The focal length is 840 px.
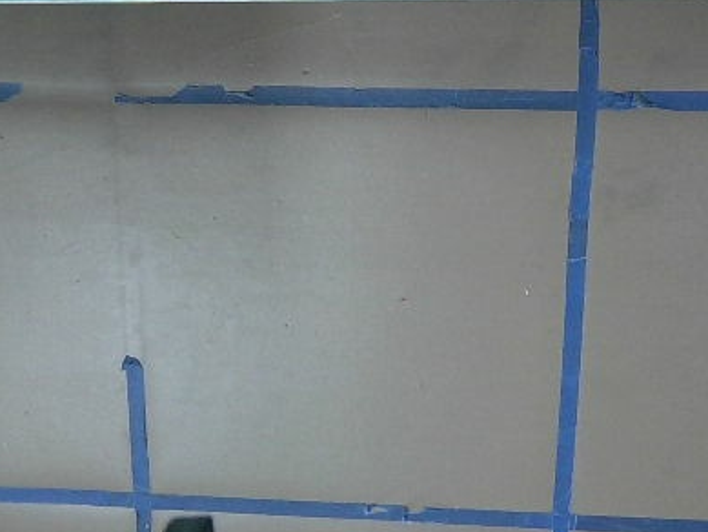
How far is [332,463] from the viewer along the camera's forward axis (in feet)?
1.615

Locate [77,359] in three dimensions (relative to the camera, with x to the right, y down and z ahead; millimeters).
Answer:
(-157, 53, 497)

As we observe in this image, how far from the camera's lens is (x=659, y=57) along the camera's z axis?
1.342ft

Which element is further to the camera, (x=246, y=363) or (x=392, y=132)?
(x=246, y=363)

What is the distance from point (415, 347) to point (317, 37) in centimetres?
17.5

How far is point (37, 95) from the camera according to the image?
0.459 metres

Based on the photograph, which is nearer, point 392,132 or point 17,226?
point 392,132

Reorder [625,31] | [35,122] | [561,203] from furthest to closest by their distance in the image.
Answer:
[35,122]
[561,203]
[625,31]

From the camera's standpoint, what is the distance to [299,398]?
48.4 cm

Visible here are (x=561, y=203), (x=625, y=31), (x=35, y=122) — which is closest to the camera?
(x=625, y=31)

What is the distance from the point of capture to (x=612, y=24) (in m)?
0.408

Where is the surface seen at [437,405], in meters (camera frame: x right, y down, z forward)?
(0.047, 0.078, 0.474)

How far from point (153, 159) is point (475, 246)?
0.589ft

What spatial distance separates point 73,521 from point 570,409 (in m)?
0.302

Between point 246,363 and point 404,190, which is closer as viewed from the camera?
point 404,190

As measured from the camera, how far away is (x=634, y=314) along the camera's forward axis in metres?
0.445

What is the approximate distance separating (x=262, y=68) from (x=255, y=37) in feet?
0.053

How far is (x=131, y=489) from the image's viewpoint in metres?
0.514

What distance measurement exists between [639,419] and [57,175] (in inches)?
13.64

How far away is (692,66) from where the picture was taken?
1.338 ft

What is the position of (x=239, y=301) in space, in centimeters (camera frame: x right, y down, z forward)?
(-6.3, 1.9, 47.4)

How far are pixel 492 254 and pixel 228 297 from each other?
148mm

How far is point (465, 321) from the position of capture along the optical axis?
1.507ft
